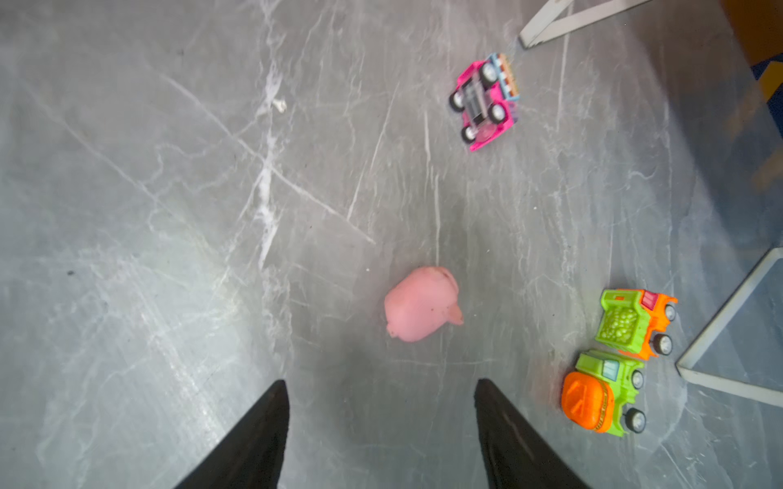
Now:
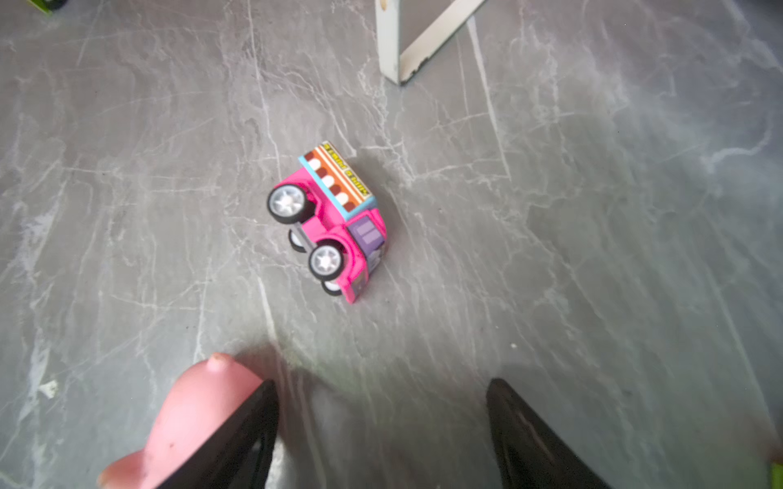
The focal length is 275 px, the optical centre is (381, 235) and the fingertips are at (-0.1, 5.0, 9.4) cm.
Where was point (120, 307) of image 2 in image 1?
[335, 79]
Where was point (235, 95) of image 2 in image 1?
out of view
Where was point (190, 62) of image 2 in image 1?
out of view
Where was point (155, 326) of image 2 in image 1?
[358, 104]
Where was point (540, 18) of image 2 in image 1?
[596, 59]
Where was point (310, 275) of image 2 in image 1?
[455, 124]
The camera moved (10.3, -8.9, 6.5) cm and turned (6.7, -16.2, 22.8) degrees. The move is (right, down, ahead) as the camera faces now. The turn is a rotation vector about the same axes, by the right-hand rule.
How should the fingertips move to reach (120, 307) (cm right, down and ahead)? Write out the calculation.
Same point in image 1: (335, 79)
Lens distortion: small
With the camera's turn undone = (335, 79) rotated by (-6.7, 16.2, -22.8) degrees = (366, 135)
Disparity in x = 366 - 120 = 246 px
Pixels from centre = 366 - 381 = -15 px
Depth = (focal length × move right - pixels from centre × move ahead) / disparity = (275 × 10.3 - (-15) × 6.5) / 246 = (2832.5 - (-97.5)) / 246 = 2930 / 246 = 11.9 cm
Right of the camera ≈ -11.3 cm
Down from the camera ≈ 2.9 cm
From the fingertips = (right, down, depth) - fingertips = (-11.3, 2.9, 11.9) - (-0.1, 5.0, 9.4) = (-11.2, -2.1, 2.5) cm
If I closed now, would that point be between the fingertips? no
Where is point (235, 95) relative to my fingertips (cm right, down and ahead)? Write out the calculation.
Same point in image 1: out of view, so can't triangulate
Depth ≈ 14.2 cm
Right of the camera ≈ -7.5 cm
Down from the camera ≈ -6.8 cm
From the fingertips = (right, down, depth) - fingertips = (-7.5, -6.8, 14.2) - (-0.1, 5.0, 9.4) = (-7.4, -11.8, 4.8) cm
If I closed now, would that point be between the fingertips? no
